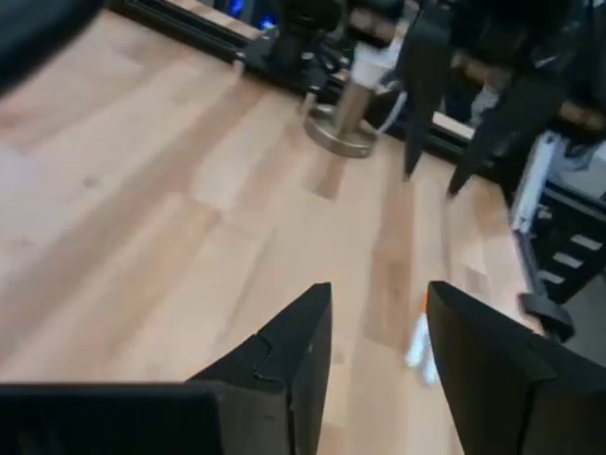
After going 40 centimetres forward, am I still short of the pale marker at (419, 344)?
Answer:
No.
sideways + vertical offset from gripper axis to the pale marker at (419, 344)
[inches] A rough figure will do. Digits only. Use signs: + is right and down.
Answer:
2, 5
